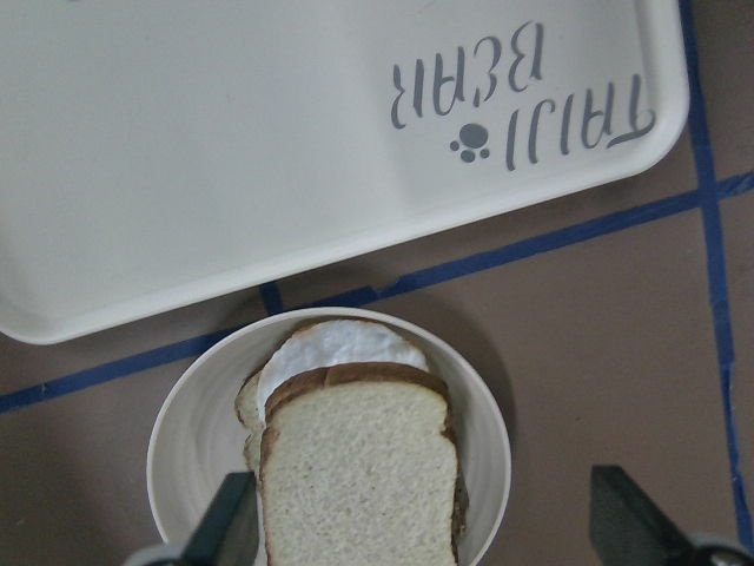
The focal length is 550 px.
Query: Tell me the sideways distance I'd have to cover to line up with the bread at (359,468). Use m.
Result: 0.022 left
Query: How far does the arm still need to advance before the fingertips are even with the bread at (359,468)? Use m. Just the number.
Result: 0.115
Query: How far laterally do the gripper fingers have to travel to be aligned with the plate at (197,439)? Use m.
Result: 0.116 left
Query: How far ahead of the fingertips, along the gripper's axis, is the plate at (197,439)? Use m. Just the number.
Result: 0.147
